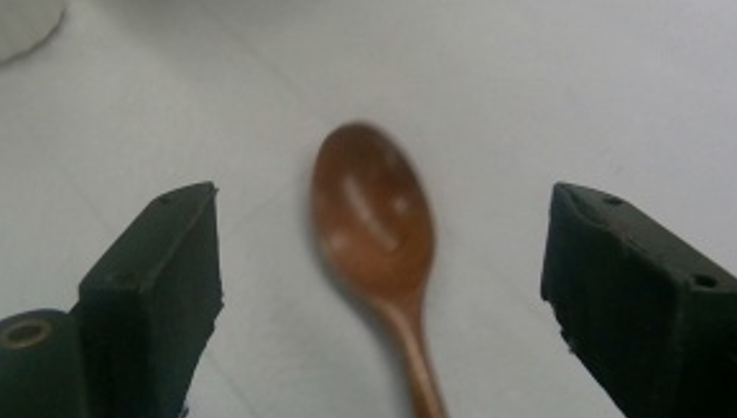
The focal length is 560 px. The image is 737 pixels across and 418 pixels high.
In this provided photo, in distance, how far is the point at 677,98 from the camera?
0.245m

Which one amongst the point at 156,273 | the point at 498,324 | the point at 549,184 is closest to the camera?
the point at 156,273

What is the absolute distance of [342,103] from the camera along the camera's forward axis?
0.229 metres

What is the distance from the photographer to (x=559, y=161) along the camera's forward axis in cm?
22.6

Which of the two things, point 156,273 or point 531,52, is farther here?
point 531,52

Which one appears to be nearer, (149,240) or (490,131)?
(149,240)

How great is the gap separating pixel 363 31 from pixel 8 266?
17.0 cm

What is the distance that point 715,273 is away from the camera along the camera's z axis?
7.4 centimetres

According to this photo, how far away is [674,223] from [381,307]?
0.120 metres

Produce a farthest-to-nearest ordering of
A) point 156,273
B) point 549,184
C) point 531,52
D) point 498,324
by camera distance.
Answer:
point 531,52 → point 549,184 → point 498,324 → point 156,273

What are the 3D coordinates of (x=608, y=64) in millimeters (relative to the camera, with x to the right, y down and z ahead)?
(106, -64, 249)

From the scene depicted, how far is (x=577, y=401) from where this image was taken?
0.618 feet

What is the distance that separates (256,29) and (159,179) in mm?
83

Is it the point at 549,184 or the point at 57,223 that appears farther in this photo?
the point at 549,184

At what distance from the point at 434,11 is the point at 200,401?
0.630 ft

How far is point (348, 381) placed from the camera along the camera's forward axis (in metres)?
0.184

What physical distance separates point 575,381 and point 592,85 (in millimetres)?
126

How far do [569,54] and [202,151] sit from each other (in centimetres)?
16.6

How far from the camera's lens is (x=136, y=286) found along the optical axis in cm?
6.7

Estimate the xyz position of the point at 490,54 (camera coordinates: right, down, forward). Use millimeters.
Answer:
(54, -69, 247)

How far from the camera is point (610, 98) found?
0.793ft

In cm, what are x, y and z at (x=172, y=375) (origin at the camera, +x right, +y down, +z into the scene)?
(-2.7, 2.3, 7.5)

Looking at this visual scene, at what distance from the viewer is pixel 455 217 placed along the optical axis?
0.212 meters
